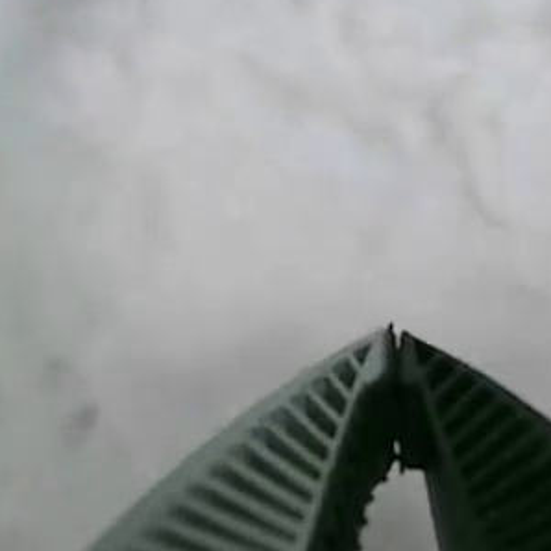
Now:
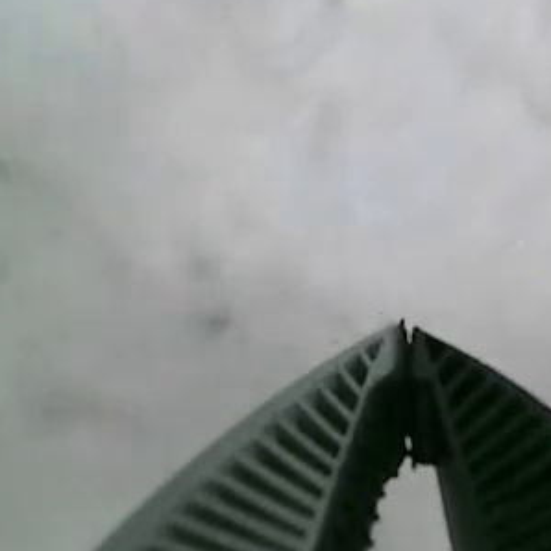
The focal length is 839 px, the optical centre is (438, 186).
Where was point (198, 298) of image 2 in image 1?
[64, 400]
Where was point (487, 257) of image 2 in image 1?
[339, 290]
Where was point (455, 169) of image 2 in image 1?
[287, 207]
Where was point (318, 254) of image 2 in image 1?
[172, 326]
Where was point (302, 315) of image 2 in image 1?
[169, 393]
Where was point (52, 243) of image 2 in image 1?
out of view
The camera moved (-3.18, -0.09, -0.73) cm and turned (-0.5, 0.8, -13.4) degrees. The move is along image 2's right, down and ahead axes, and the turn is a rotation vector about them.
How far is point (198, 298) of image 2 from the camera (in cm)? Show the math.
In image 1: (64, 400)
Lens distortion: small
Corrected for the turn = (64, 400) rotated by (0.5, -0.8, 13.4) degrees = (12, 299)
Parallax in x = 12 - 198 = -186 px
Pixels from centre = 12 - 438 = -426 px
Depth = (focal length · move right - pixels from centre · move ahead) / parallax = (839 · (-3.18) - (-426) · (-0.73)) / (-186) = (-2668.02 - 310.98) / (-186) = -2979 / (-186) = 16.0 cm
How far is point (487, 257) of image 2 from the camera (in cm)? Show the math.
In image 1: (339, 290)
Lens distortion: small
Corrected for the turn = (339, 290) rotated by (0.5, -0.8, 13.4) degrees = (307, 256)
Parallax in x = 307 - 487 = -180 px
Pixels from centre = 307 - 438 = -131 px
Depth = (focal length · move right - pixels from centre · move ahead) / parallax = (839 · (-3.18) - (-131) · (-0.73)) / (-180) = (-2668.02 - 95.63) / (-180) = -2763.65 / (-180) = 15.4 cm
